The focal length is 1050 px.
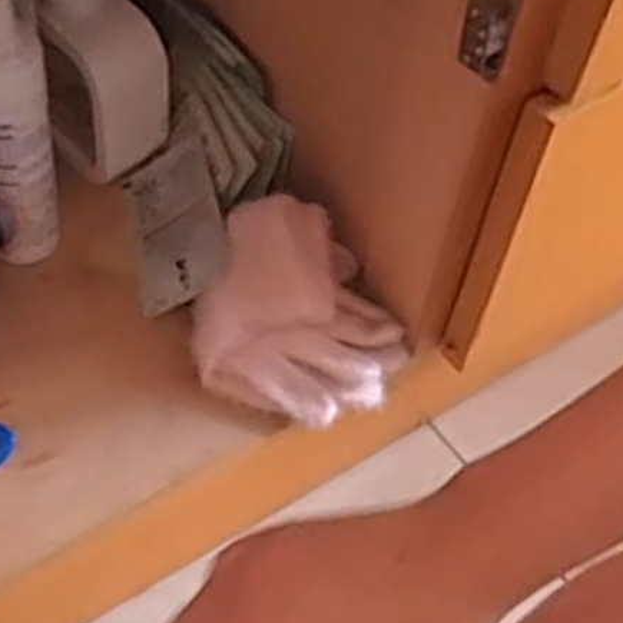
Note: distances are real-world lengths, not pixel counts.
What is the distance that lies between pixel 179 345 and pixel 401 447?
7.77 inches

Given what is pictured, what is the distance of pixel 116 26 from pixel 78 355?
19.1 centimetres

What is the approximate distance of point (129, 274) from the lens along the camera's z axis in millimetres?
650

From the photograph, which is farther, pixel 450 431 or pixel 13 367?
pixel 450 431

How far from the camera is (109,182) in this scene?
68.8cm

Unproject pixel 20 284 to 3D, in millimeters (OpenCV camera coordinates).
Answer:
(-176, -17, 630)

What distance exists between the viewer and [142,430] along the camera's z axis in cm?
58.3

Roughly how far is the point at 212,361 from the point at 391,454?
18.2 centimetres

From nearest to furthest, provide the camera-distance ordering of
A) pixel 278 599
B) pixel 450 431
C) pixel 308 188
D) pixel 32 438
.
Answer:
1. pixel 278 599
2. pixel 32 438
3. pixel 308 188
4. pixel 450 431

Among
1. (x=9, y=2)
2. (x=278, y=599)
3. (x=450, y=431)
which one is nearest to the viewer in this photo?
(x=278, y=599)

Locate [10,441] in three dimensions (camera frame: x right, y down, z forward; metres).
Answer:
(-0.166, 0.072, 0.566)

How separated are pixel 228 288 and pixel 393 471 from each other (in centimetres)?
20.2

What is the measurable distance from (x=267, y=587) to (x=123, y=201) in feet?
1.19

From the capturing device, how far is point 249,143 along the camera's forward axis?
64.4 cm

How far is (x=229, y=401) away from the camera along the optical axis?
597mm

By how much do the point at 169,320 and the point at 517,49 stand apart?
26.0 centimetres

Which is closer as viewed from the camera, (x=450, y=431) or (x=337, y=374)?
(x=337, y=374)

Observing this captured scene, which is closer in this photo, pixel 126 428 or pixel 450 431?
pixel 126 428

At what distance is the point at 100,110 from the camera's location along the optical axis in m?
0.63

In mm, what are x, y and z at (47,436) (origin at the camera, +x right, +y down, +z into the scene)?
(-147, 69, 574)

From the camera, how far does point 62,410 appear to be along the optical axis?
0.58 m

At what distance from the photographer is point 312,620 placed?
0.37 metres

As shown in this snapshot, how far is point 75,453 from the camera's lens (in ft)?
1.88
